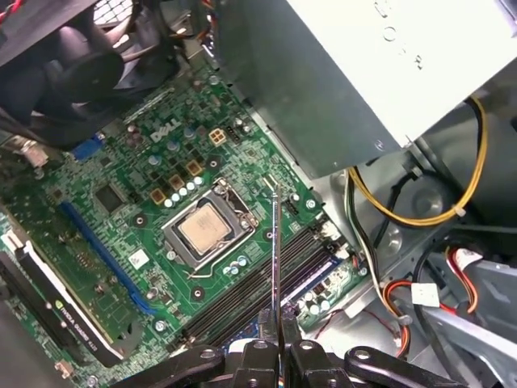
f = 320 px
Input: Which direction, left or right, would a camera pan that heads away from the motherboard @ column 135, row 242?
Output: right
Input: In a list sorted by increasing x-coordinate, would an object exactly at the image centre come before or after the motherboard @ column 135, row 242?
Output: after
